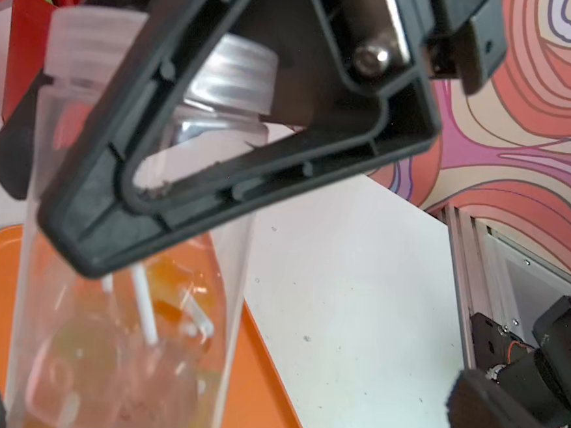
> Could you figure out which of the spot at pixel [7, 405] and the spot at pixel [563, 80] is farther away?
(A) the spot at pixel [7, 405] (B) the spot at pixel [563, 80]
B
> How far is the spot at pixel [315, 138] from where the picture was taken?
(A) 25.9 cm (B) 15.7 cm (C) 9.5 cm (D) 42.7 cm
C
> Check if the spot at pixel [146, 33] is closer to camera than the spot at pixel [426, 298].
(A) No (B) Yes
B
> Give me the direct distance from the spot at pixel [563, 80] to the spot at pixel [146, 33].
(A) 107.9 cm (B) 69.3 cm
B
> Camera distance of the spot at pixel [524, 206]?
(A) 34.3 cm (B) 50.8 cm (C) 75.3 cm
C
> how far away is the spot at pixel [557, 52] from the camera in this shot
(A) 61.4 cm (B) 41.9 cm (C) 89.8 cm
A
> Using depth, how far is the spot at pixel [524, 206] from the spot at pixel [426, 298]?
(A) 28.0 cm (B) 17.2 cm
A
